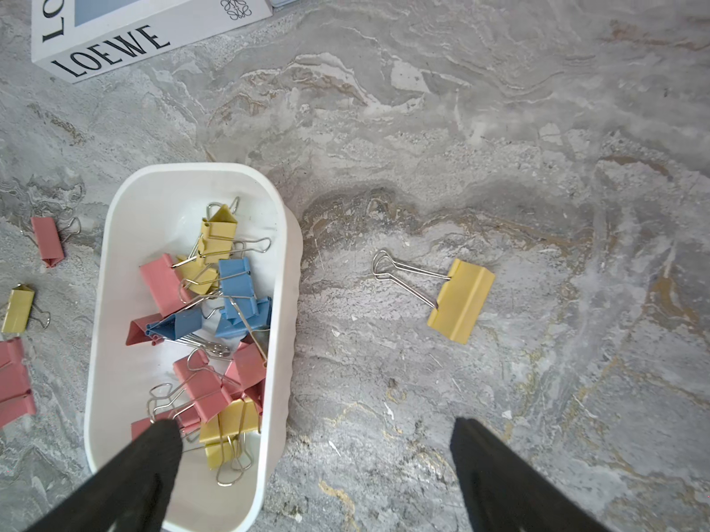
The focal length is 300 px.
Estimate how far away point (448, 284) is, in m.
0.222
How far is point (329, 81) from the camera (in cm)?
26.4
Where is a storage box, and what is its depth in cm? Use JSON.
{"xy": [90, 36], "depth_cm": 30.3}
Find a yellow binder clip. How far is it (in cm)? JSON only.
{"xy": [465, 290], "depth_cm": 20.8}
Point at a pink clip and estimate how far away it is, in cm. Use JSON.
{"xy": [161, 277], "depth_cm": 26.4}
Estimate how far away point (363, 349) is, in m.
0.244
